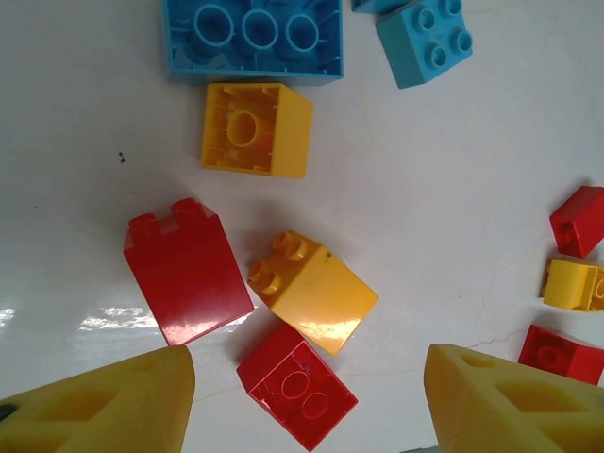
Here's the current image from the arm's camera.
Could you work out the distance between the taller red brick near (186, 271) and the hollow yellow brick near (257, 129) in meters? It comes to 0.05 metres.
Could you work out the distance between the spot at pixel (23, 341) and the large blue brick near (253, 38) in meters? It comes to 0.14 metres.
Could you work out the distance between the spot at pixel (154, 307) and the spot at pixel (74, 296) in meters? It comes to 0.04 metres.
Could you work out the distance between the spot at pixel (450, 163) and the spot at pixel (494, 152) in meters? It comes to 0.03 metres.
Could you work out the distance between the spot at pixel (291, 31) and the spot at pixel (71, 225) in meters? It comes to 0.11 metres.
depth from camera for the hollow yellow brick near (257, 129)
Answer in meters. Around 0.13 metres.
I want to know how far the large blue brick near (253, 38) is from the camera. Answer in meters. 0.14 metres from the camera.
